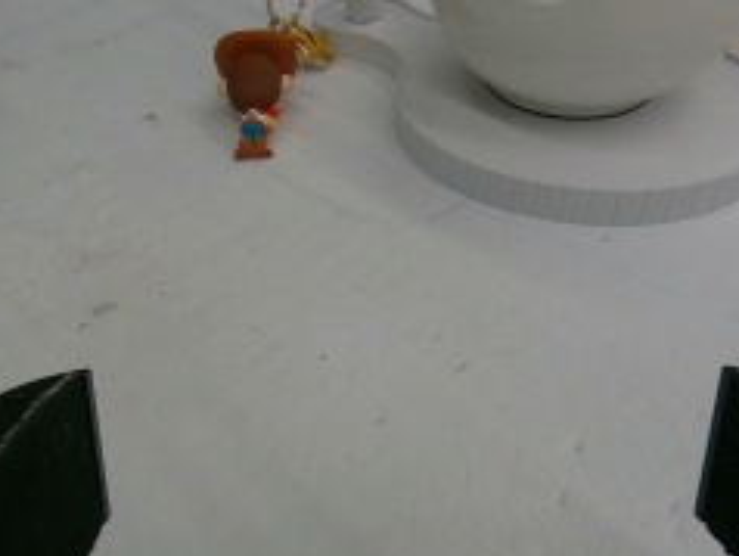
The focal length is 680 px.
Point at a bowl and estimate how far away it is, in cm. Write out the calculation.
Pixel: (572, 57)
Edge pixels: (461, 59), (721, 59)
Apparent span = 721 − 461 = 260 px
True span ≈ 9.9 cm
Distance from the camera = focal length × true span / apparent span = 680 × 9.9 / 260 = 25.9 cm
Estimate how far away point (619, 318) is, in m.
0.220
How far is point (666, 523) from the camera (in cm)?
16.9
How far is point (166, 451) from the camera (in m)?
0.194
